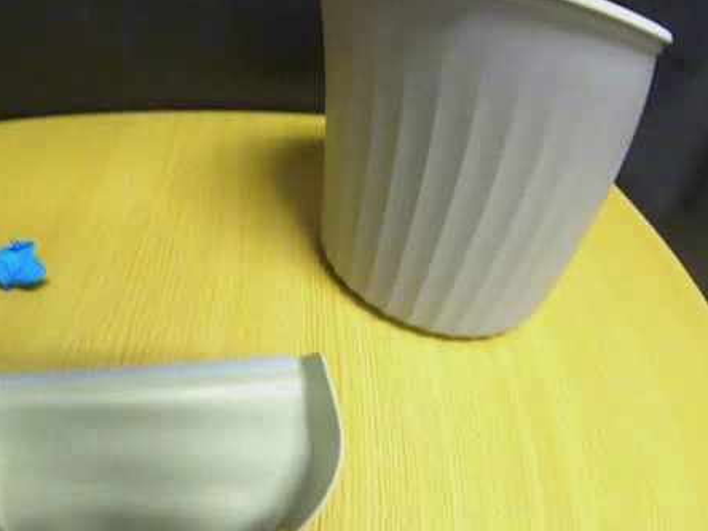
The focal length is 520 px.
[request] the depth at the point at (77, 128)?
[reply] 20.9 inches.
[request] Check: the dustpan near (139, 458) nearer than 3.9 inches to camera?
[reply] No.
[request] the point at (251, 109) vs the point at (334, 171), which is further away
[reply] The point at (251, 109).
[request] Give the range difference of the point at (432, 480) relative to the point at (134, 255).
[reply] -4.1 inches.
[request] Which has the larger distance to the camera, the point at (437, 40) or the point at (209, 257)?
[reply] The point at (209, 257).
